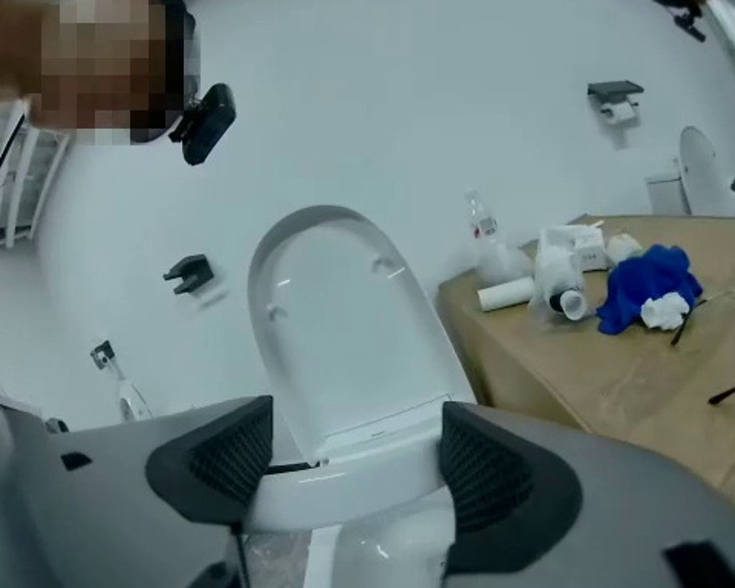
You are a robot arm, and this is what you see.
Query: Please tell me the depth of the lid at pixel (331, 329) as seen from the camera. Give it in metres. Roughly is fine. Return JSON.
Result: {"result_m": 0.49}
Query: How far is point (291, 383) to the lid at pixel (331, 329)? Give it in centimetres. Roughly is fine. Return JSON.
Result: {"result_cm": 16}
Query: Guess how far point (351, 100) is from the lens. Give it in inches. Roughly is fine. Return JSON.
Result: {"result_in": 23}
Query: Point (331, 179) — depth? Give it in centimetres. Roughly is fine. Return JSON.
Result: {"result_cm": 66}
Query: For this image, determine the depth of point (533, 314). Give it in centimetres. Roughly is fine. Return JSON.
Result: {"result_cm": 32}
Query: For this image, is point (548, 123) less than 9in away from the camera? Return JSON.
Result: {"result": false}
